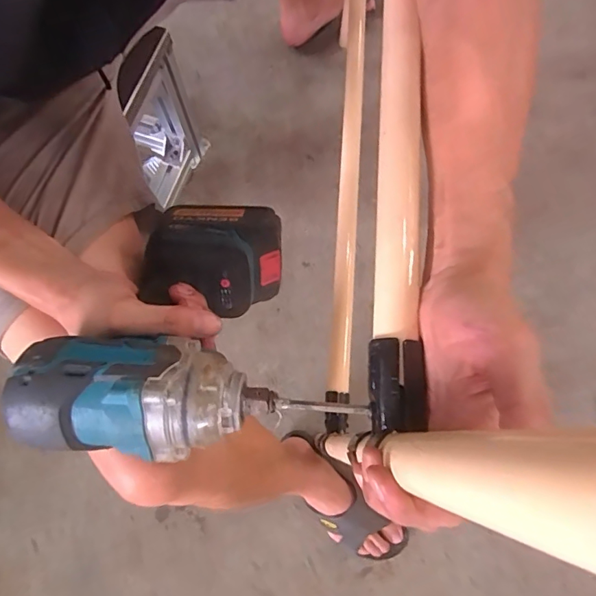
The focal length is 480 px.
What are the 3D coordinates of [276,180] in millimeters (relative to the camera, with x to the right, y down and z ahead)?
(-44, -233, 934)

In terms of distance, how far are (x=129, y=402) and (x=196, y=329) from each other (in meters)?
0.072

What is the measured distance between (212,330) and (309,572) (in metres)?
0.603

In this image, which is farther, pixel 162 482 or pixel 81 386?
pixel 162 482

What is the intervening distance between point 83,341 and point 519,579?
29.96 inches

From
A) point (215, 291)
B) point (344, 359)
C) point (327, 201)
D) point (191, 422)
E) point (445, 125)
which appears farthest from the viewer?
point (327, 201)

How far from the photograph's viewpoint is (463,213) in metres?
0.278

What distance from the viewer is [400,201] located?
0.300m

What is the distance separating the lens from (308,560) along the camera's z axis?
0.759m

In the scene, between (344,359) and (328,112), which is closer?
(344,359)

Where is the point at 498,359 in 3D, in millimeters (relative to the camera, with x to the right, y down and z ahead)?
(89, 27, 214)

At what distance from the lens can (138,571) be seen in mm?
756

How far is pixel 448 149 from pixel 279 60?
815mm

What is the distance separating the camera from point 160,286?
384mm

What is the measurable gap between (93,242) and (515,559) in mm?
757

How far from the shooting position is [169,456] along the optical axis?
26.9 cm

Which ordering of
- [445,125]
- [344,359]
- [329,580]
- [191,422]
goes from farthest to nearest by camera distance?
[329,580] > [344,359] > [445,125] > [191,422]

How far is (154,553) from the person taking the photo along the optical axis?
0.764 m

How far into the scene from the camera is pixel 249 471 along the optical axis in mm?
474

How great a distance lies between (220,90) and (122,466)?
33.89 inches

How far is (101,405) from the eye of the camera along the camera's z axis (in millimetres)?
252

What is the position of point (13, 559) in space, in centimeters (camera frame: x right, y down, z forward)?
(-45.8, 42.1, 75.8)

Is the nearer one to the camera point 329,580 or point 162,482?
point 162,482
